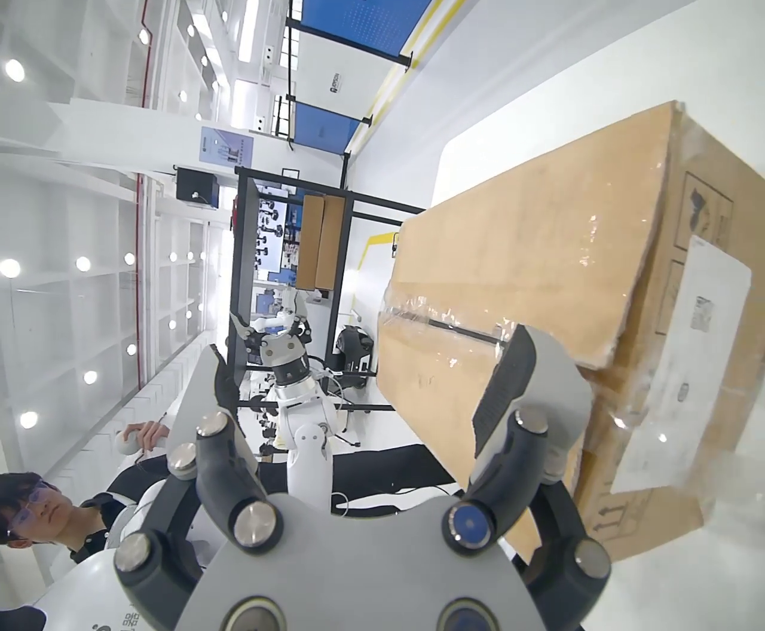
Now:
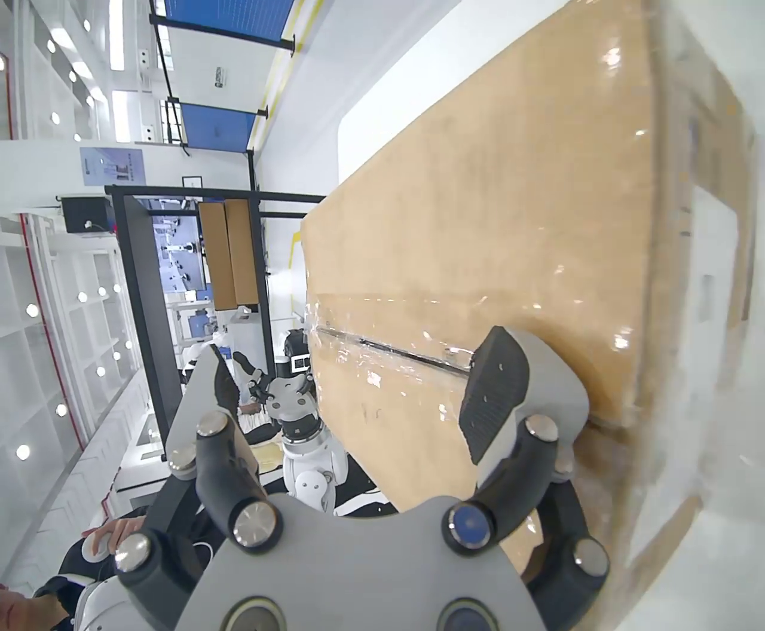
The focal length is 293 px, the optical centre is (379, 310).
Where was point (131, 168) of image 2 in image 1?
[241, 152]
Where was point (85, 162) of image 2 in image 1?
[204, 140]
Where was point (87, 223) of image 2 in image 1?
[194, 194]
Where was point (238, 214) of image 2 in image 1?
[334, 210]
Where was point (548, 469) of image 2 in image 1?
on the gripper
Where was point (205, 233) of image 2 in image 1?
[303, 221]
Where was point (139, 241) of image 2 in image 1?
[248, 218]
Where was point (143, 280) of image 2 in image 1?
[244, 250]
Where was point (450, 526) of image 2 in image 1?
on the gripper
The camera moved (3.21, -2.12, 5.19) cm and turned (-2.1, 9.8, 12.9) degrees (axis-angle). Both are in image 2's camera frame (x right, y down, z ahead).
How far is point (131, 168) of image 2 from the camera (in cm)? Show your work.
Same point in image 1: (241, 152)
Lens distortion: too large to triangulate
Depth ≈ 272.9 cm
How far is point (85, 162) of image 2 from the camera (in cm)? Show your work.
Same point in image 1: (204, 140)
Lens distortion: too large to triangulate
Depth ≈ 257.0 cm
